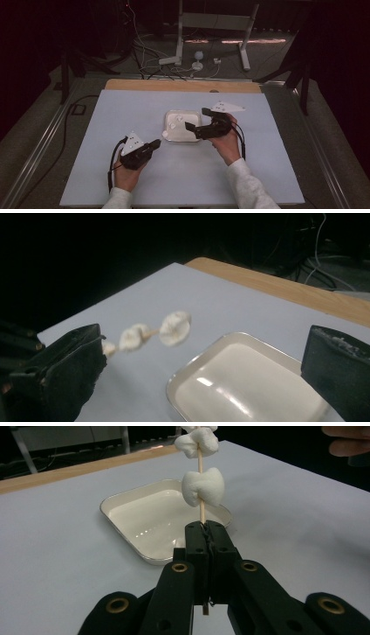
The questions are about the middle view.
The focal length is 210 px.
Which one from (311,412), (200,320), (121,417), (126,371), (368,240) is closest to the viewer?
(311,412)

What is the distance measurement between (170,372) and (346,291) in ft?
4.630

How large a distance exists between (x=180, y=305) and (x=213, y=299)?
0.069m

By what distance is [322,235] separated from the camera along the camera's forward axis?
1.573 meters

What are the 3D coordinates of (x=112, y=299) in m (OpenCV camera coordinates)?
(-0.176, -0.044, 0.497)

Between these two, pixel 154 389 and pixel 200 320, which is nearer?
pixel 154 389

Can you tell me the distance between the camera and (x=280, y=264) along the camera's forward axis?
1.492 metres

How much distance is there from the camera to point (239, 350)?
305 millimetres

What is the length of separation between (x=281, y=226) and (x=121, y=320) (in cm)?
132.0

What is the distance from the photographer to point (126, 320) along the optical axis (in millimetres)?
419

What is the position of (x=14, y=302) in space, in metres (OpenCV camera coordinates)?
(-0.568, -0.051, 0.668)

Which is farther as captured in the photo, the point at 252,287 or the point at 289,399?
the point at 252,287

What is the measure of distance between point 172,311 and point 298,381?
24.7cm

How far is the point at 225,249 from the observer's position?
1.568 meters

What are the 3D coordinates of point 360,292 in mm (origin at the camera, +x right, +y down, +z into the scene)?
(1021, -143, 1212)

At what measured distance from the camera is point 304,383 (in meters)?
0.248

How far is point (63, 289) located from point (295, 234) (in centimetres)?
145.3

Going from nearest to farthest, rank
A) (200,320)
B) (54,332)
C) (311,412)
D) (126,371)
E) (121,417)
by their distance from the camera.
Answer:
(311,412), (121,417), (126,371), (200,320), (54,332)

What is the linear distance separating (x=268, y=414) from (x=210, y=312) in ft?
0.672

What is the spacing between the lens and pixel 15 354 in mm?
187

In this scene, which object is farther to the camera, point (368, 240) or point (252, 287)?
point (368, 240)

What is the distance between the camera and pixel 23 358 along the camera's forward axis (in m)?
0.188

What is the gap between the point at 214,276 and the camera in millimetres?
491
